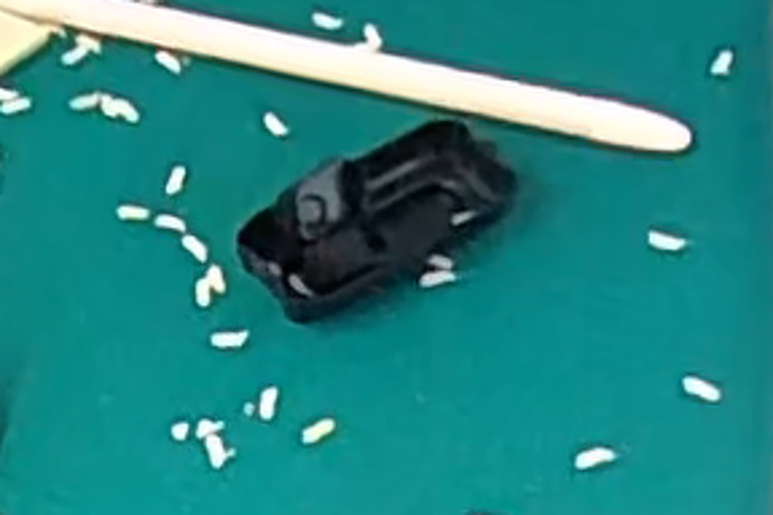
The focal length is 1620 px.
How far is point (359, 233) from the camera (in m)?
0.638
